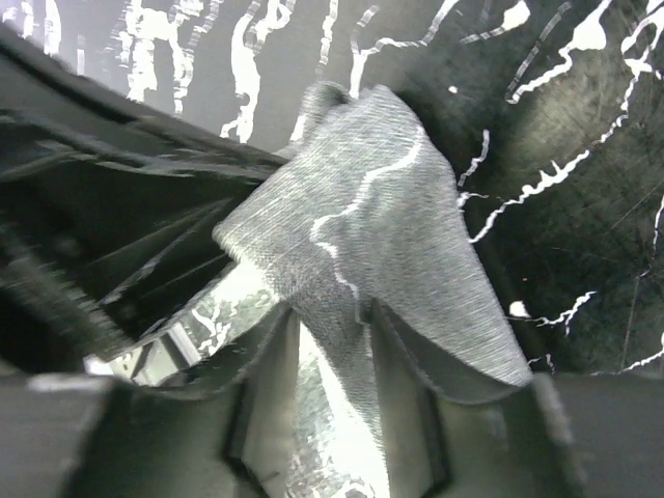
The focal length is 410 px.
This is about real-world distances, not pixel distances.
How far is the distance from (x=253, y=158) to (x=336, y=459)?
166 millimetres

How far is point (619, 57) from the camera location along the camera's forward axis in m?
0.104

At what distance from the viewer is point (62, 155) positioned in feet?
0.274

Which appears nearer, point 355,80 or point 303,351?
point 355,80

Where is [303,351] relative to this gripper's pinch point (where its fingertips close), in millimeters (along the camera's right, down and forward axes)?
(-15, 31, 62)

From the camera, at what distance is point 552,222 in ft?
0.405

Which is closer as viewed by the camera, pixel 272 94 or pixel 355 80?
pixel 355 80

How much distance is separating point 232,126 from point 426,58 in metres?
0.108

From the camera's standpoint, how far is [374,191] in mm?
132

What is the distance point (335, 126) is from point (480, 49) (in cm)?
5.0

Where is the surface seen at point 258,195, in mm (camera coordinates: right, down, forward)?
(-24, -18, 126)

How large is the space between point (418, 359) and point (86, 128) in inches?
3.45

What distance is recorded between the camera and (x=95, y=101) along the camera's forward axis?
9.9 cm

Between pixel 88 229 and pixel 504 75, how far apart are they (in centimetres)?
12.4

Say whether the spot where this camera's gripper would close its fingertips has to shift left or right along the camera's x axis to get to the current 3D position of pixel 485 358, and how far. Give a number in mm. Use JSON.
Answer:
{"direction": "right", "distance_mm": 51}

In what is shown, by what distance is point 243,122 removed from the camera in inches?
7.88

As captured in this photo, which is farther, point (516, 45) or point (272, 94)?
point (272, 94)

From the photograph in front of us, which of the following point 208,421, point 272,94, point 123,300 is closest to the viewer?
point 208,421

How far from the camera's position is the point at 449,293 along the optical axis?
0.451 feet

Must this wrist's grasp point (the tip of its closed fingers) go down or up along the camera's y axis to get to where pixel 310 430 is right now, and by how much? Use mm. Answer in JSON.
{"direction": "down", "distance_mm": 79}

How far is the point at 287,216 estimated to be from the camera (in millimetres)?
126

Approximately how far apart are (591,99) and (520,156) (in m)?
0.023

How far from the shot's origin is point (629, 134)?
107mm

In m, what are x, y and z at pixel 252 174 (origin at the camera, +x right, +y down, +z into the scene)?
(-0.026, -0.024, 0.125)

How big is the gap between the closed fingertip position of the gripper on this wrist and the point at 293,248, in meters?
0.032

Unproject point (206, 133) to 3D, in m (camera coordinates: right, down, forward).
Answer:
(-0.041, -0.038, 0.127)

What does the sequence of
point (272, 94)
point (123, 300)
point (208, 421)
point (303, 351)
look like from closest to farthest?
point (208, 421)
point (123, 300)
point (272, 94)
point (303, 351)
